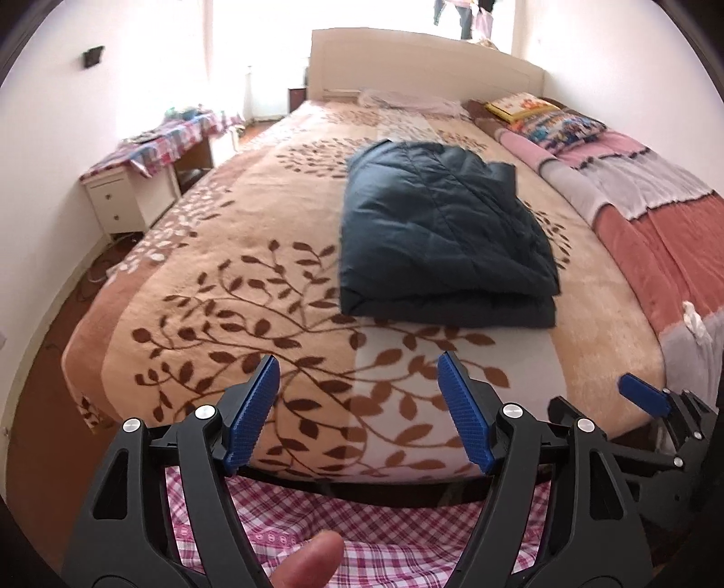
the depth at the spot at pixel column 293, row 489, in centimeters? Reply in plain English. In this image, the depth of the spot at pixel column 293, row 489 is roughly 24.5 cm.
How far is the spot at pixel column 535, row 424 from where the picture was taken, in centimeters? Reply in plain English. Relative to the camera, the spot at pixel column 535, row 424 sits at a depth of 6.6 cm.
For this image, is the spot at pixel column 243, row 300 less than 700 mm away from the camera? yes
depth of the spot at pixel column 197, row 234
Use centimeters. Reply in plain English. The camera is separated from the spot at pixel column 197, row 234 by 42.5 cm.
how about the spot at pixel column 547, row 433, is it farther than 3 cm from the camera yes
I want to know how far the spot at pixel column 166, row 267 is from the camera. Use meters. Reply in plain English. The camera sees the spot at pixel column 166, row 267 at a depth of 0.363 m.
